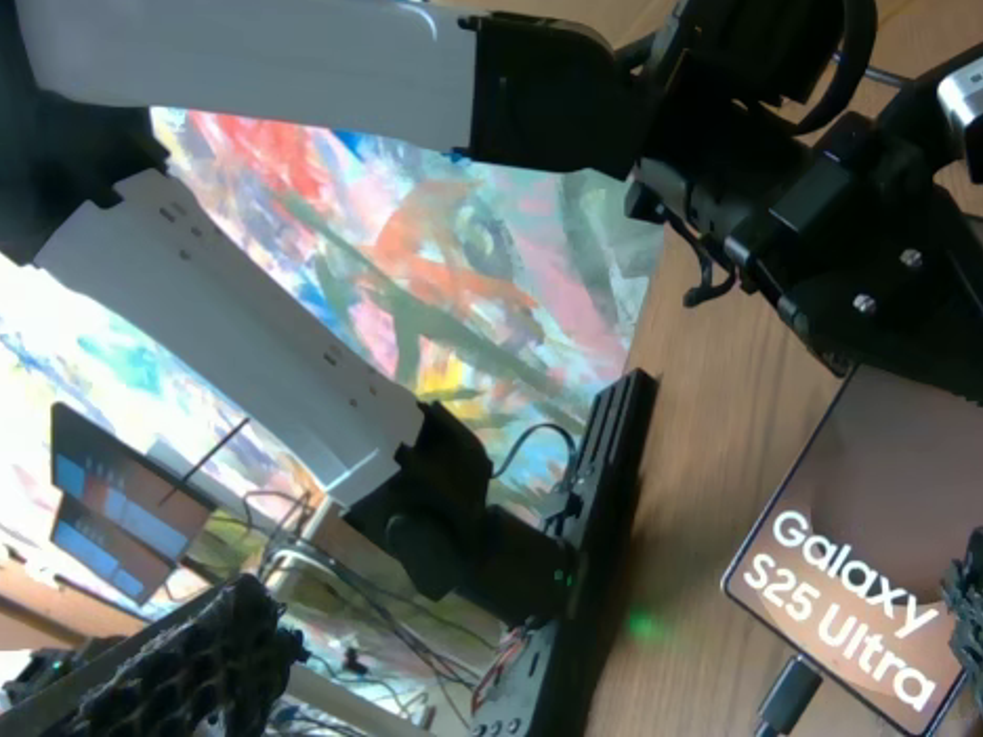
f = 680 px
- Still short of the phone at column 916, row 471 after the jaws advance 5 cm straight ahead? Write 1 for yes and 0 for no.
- 1
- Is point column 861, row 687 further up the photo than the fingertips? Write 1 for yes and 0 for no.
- 0
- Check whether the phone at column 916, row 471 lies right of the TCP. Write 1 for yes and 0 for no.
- 1
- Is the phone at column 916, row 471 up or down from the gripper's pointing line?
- down
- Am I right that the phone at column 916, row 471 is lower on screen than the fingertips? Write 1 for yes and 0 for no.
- 0
